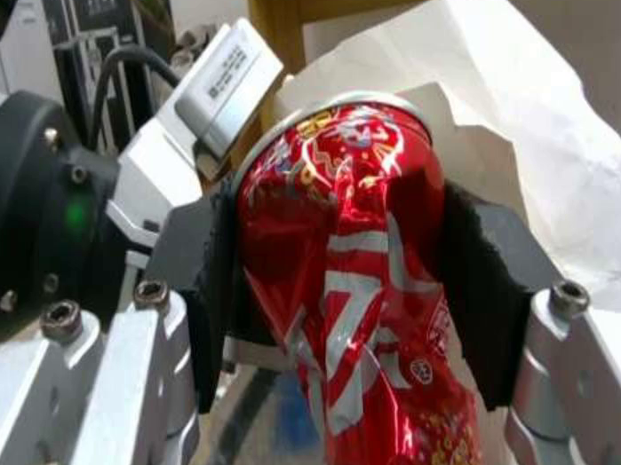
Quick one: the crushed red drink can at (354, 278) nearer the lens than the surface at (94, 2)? yep
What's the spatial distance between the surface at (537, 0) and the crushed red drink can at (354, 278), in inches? 75.8 in
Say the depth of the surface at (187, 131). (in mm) 179 mm
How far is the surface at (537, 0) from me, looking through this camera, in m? 1.678 m
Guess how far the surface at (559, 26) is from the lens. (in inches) 65.6 in
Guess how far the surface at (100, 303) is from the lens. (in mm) 163 mm
